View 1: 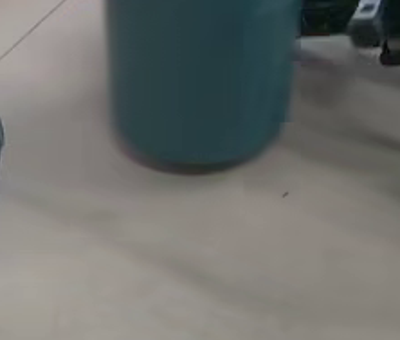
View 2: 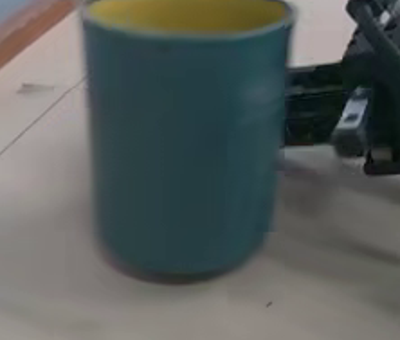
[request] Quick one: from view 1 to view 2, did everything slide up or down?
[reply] down
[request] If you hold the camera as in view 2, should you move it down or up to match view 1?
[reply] down
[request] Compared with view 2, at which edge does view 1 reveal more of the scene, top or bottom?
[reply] bottom
